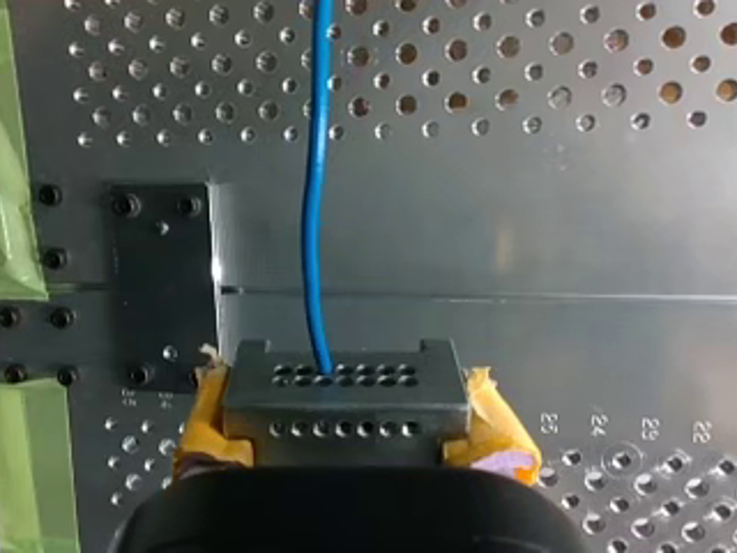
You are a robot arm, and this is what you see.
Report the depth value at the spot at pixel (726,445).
About 29.1 centimetres
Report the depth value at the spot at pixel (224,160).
About 30.9 centimetres
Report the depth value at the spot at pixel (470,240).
About 29.5 centimetres
